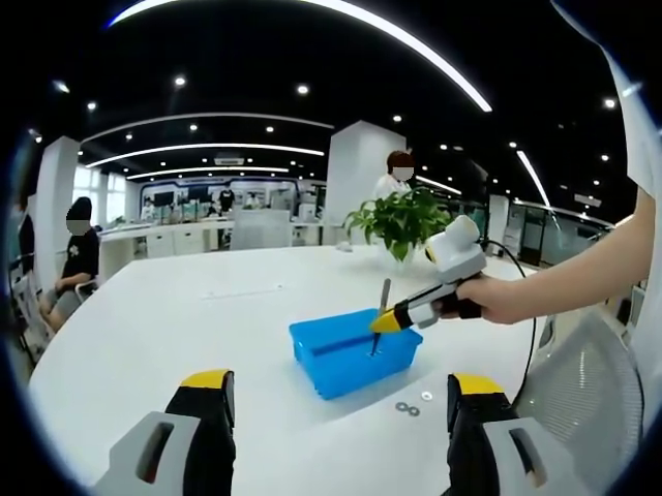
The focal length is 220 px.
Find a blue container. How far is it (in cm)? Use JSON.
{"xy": [332, 345], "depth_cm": 34.4}
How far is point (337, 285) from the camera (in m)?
0.649
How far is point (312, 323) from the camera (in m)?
0.322
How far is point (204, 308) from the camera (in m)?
0.424
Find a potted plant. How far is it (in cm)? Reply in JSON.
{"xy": [405, 219], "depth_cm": 70.3}
